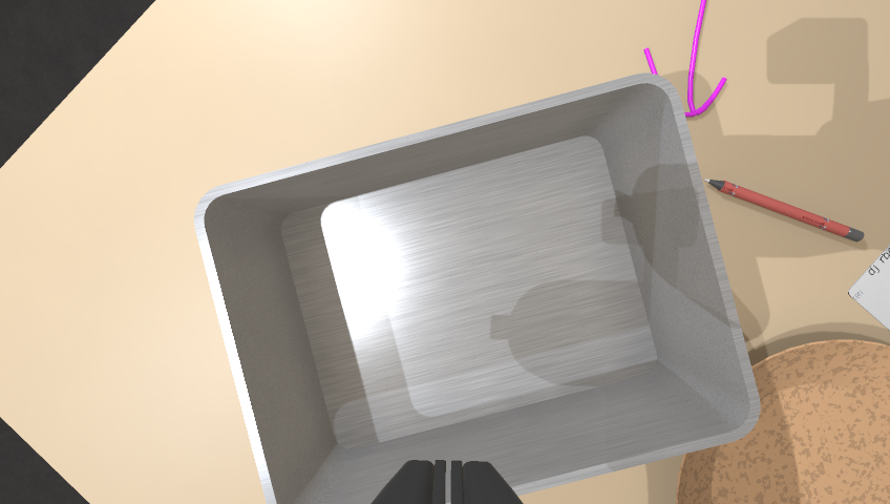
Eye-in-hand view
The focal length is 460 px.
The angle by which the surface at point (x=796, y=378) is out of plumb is 60°.
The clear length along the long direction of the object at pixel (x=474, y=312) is 22.9 centimeters.
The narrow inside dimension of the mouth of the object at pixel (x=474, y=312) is 16.9 centimeters.
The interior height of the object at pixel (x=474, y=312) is 9.8 centimeters.
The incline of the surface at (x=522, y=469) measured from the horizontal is 90°.
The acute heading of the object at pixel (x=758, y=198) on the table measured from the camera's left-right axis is 21°.
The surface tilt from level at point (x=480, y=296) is 0°.
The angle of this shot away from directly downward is 1°.
